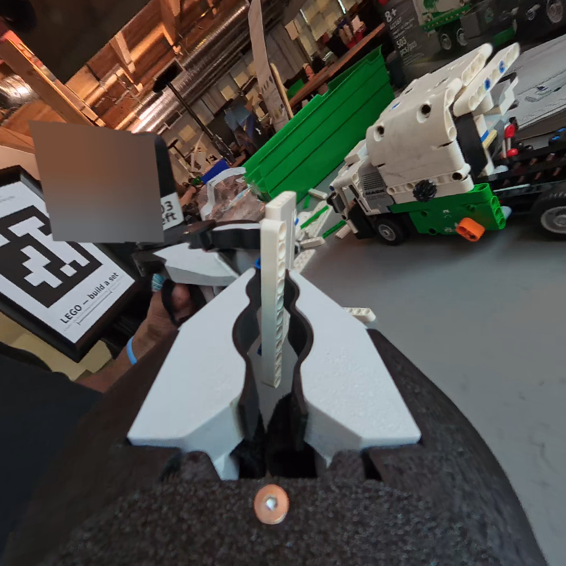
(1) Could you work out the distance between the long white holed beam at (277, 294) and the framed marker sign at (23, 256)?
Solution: 0.553 meters
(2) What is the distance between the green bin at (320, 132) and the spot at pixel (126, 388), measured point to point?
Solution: 0.546 meters
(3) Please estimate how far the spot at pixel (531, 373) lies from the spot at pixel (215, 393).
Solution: 0.141 meters
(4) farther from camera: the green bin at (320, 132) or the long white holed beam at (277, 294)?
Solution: the green bin
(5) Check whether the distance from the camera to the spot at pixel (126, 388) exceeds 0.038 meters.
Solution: yes
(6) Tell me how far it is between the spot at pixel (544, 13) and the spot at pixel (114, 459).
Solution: 0.540 meters
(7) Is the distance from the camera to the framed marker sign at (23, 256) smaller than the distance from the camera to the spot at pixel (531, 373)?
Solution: no
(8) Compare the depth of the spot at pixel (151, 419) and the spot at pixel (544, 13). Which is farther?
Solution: the spot at pixel (544, 13)
